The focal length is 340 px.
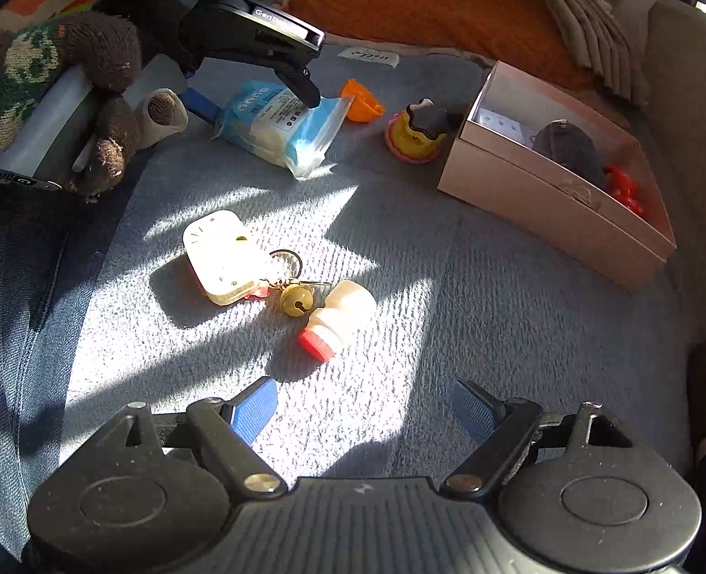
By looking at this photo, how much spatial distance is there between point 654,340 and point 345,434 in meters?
0.260

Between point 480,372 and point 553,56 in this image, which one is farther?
point 553,56

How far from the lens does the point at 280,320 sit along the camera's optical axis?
194 millimetres

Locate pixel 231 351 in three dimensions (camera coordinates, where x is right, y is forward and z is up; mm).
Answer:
(-68, 181, -35)

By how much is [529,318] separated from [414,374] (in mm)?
87

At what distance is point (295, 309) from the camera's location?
188 millimetres

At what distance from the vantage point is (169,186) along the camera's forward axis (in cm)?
24.3

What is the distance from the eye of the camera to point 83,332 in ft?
0.562

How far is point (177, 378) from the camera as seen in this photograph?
6.60 inches

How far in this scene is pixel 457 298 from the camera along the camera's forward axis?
209 mm

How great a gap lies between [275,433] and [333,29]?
0.598 meters

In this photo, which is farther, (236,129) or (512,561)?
(236,129)

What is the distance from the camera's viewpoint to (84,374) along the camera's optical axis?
158 mm

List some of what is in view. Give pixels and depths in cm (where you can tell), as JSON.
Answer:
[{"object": "brown knitted glove", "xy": [101, 49]}, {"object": "packet", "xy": [285, 122], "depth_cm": 23.8}]

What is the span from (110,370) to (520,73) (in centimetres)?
45.3

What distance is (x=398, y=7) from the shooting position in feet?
1.442

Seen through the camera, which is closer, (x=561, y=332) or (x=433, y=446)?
(x=433, y=446)

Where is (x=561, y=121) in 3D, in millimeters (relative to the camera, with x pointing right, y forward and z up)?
(167, 217, 135)
